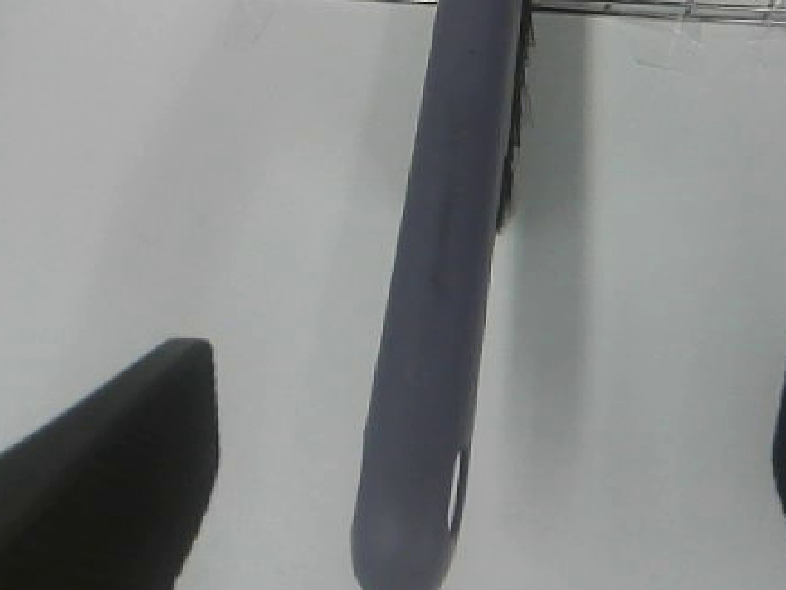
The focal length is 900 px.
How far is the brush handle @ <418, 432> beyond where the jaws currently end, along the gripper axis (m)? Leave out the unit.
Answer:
0.090
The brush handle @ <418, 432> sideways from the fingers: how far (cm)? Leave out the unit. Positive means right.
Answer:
-1.8
